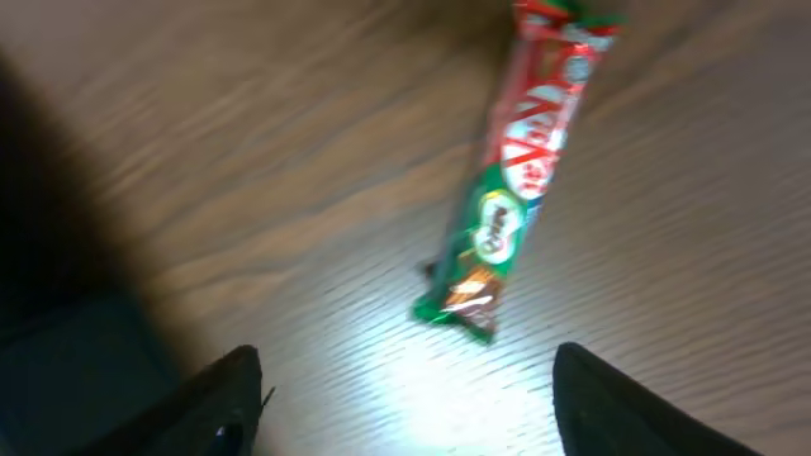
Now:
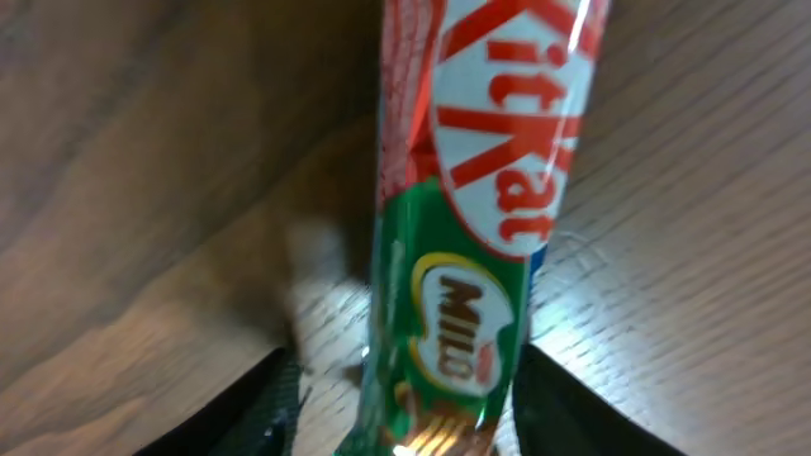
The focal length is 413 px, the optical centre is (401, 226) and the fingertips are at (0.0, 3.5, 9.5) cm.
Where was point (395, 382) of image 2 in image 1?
[458, 253]
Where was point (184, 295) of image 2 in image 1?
[366, 206]
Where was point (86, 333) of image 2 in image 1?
[302, 217]
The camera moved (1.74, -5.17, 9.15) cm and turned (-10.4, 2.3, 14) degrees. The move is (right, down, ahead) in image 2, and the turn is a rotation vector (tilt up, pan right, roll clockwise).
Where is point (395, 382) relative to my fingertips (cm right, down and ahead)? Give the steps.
Same point in image 1: (458, 253)
Lens distortion: small
With the camera's turn undone = (458, 253) rotated by (10.4, -2.3, -14) degrees = (437, 166)
Shift in y = 166 − 382 = -216 px
Pixels from centre = 166 − 226 = -60 px
Depth = (focal length × move down − pixels from centre × move ahead) ÷ shift = (413 × (-5.17) − (-60) × 9.15) ÷ (-216) = (-2135.21 − (-549)) ÷ (-216) = -1586.21 ÷ (-216) = 7.3 cm
Right of the camera = (x − centre x) × depth ÷ focal length = (395 − 401) × 7.3 ÷ 413 = -0.1 cm
Down from the camera = (y − centre y) × depth ÷ focal length = (382 − 226) × 7.3 ÷ 413 = 2.8 cm
Offset = (right, down, depth) − fingertips = (-0.1, 2.8, 7.3) − (0.0, 3.5, 9.5) = (-0.1, -0.7, -2.2) cm
Would closing now pinch that exact spot? maybe
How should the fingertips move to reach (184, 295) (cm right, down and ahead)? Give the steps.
Same point in image 1: (366, 206)
Lens distortion: small
With the camera's turn undone = (366, 206) rotated by (10.4, -2.3, -14) degrees = (335, 141)
Shift in y = 141 − 295 = -154 px
Pixels from centre = 141 − 226 = -85 px
Depth = (focal length × move down − pixels from centre × move ahead) ÷ shift = (413 × (-5.17) − (-85) × 9.15) ÷ (-154) = (-2135.21 − (-777.75)) ÷ (-154) = -1357.46 ÷ (-154) = 8.8 cm
Right of the camera = (x − centre x) × depth ÷ focal length = (184 − 401) × 8.8 ÷ 413 = -4.6 cm
Down from the camera = (y − centre y) × depth ÷ focal length = (295 − 226) × 8.8 ÷ 413 = 1.5 cm
Offset = (right, down, depth) − fingertips = (-4.6, 1.5, 8.8) − (0.0, 3.5, 9.5) = (-4.6, -2.0, -0.7) cm
Would closing now pinch that exact spot? no
